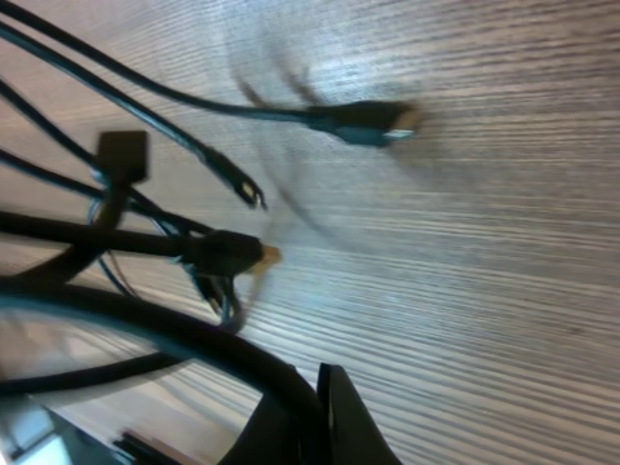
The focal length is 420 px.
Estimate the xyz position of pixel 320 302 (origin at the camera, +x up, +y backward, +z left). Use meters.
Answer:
(-0.041, -0.242, -0.006)

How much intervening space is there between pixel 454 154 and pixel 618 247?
2.68 inches

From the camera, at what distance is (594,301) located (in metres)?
0.160

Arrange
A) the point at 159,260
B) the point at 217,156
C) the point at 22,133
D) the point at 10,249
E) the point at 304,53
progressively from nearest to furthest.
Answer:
the point at 304,53 < the point at 217,156 < the point at 159,260 < the point at 22,133 < the point at 10,249

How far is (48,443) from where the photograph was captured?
208.3cm

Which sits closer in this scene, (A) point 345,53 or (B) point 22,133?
(A) point 345,53

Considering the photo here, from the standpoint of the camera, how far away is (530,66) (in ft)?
0.476

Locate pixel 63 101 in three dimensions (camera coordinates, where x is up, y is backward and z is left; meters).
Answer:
(0.100, -0.317, 0.187)

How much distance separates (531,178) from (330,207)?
93mm

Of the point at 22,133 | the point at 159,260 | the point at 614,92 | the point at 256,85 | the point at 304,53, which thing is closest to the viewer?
the point at 614,92

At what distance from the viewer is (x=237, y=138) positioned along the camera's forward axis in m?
0.233

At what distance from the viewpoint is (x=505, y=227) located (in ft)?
0.556

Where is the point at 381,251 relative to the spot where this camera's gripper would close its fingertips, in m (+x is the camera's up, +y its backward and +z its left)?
(0.025, -0.112, -0.035)

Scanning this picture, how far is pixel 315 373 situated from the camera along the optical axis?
0.876 feet

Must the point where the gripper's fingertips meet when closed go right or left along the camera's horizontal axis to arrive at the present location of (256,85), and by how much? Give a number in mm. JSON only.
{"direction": "left", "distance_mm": 28}

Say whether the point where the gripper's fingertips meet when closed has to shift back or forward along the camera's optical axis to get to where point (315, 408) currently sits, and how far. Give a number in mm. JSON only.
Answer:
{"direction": "back", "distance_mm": 23}

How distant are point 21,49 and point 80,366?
35.3 cm

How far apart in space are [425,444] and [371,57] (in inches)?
8.17

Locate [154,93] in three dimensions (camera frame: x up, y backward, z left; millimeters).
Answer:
(86, -258, 96)

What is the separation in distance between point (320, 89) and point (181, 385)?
29.8cm

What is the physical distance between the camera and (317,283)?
0.782ft

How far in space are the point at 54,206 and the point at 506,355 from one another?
38.9 centimetres

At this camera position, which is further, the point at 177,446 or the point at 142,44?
the point at 177,446

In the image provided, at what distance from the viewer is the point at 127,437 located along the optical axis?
1.601ft

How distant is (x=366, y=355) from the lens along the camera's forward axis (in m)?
0.237

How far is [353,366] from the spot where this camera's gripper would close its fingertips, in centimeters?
15.9

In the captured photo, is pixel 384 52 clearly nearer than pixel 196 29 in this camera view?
Yes
